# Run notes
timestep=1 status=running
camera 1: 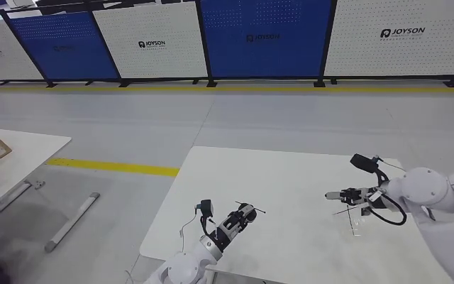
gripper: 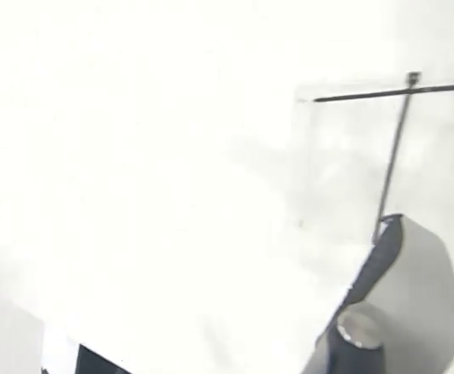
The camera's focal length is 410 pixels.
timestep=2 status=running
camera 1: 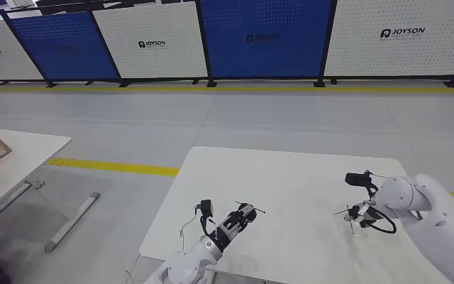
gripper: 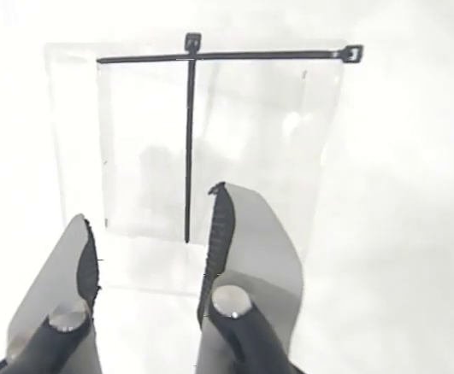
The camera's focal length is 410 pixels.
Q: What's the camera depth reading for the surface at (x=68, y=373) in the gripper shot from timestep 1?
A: 82.1 cm
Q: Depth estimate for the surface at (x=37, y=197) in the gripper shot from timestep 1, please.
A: 33.0 cm
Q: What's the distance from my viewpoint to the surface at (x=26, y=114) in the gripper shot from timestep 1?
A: 32.0 cm
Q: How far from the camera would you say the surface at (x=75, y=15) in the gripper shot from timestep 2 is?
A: 15.3 cm
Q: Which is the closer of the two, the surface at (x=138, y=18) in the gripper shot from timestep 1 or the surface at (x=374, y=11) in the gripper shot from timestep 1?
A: The surface at (x=374, y=11) in the gripper shot from timestep 1
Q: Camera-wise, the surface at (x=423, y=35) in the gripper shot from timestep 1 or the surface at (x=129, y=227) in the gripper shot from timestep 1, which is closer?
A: The surface at (x=423, y=35) in the gripper shot from timestep 1
